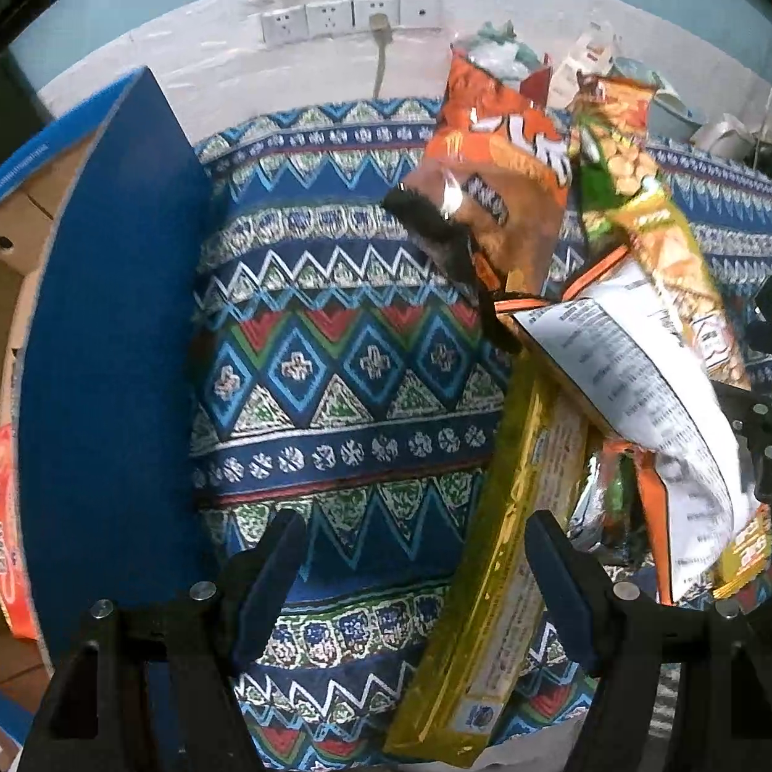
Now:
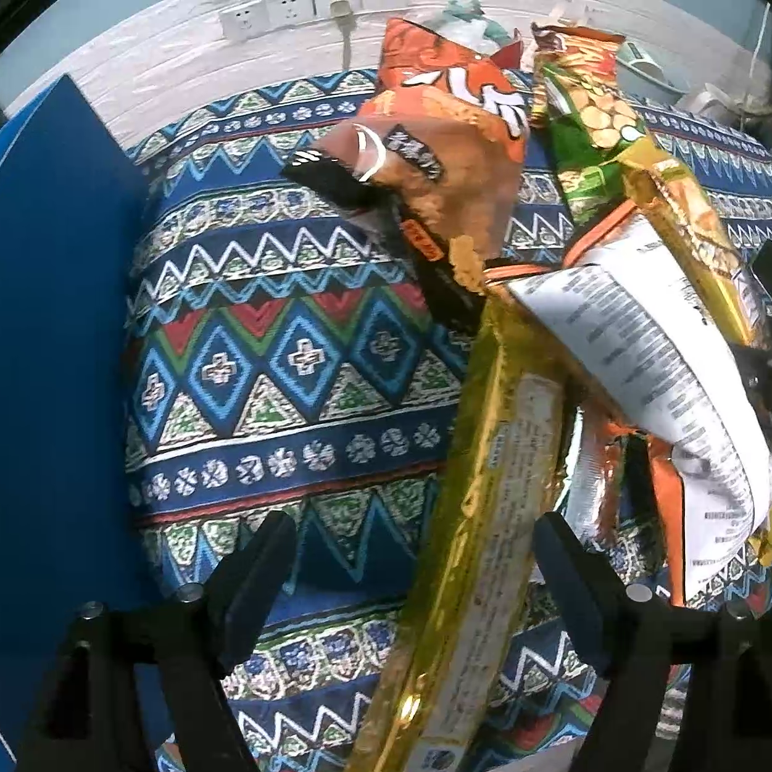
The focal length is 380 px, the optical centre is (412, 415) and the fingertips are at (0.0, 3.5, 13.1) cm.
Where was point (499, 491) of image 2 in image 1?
[541, 482]
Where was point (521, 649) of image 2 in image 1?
[545, 624]
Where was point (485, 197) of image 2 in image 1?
[534, 236]
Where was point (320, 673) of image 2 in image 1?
[373, 642]
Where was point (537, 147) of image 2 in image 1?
[571, 189]
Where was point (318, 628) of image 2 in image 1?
[375, 600]
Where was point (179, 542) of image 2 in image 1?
[249, 521]
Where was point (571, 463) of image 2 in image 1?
[593, 465]
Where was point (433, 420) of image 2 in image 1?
[480, 423]
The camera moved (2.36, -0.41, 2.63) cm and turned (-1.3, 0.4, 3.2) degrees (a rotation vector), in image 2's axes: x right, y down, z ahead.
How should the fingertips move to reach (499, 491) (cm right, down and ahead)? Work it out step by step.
In image 1: (541, 482)
Lens distortion: too large to triangulate
Depth ≈ 12.0 cm
Right of the camera = (x - centre x) * depth / focal length = (499 - 412) * 12.0 / 380 = 2.7 cm
Down from the camera = (y - centre y) * depth / focal length = (491 - 415) * 12.0 / 380 = 2.4 cm
Offset = (right, down, depth) - fingertips = (2.7, 2.4, 12.0) - (0.0, 3.5, 13.1) = (2.7, -1.1, -1.1) cm
Between the fingers? maybe
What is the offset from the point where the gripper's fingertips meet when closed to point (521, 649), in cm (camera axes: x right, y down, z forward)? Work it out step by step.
In image 1: (545, 624)
Lens distortion: too large to triangulate
Depth ≈ 13.3 cm
Right of the camera ≈ 4.6 cm
Down from the camera ≈ 9.9 cm
Offset = (right, down, depth) - fingertips = (4.6, 9.9, 13.3) - (0.0, 3.5, 13.1) = (4.6, 6.4, 0.2) cm
Between the fingers? no
